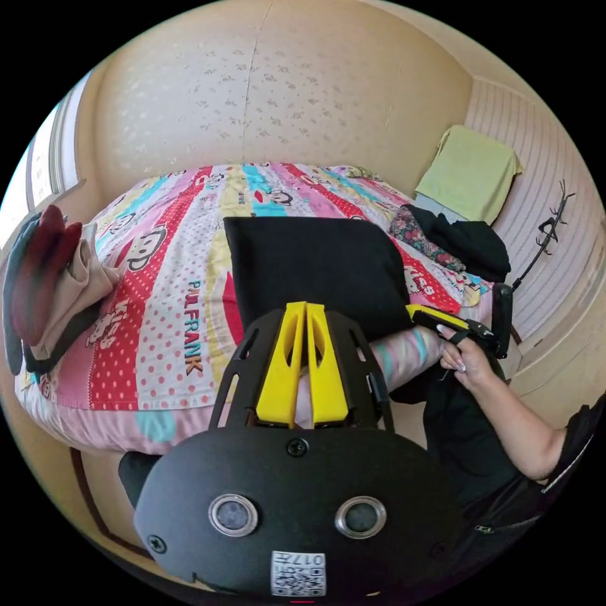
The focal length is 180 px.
point [192, 201] depth value ... 55.6 centimeters
spatial distance point [209, 205] to point [438, 318] ... 76.1 centimeters
point [418, 187] z distance from camera ... 175.4 centimeters
